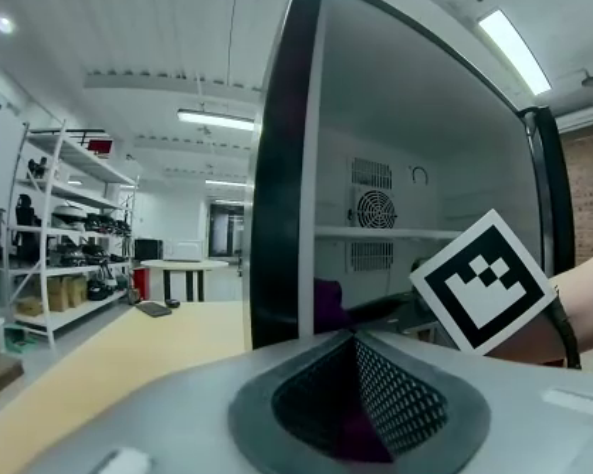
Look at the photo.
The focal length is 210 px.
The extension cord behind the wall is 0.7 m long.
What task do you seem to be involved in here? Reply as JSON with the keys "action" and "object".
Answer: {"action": "reaching into", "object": "open fridge"}
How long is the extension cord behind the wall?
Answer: 0.7 m
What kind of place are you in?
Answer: An indoor workshop or lab
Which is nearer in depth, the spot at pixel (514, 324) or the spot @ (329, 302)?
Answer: spot at pixel (514, 324)
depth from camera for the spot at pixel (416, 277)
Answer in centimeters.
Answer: 10.9
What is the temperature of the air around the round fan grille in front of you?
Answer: I can't tell the temperature there from a photo.
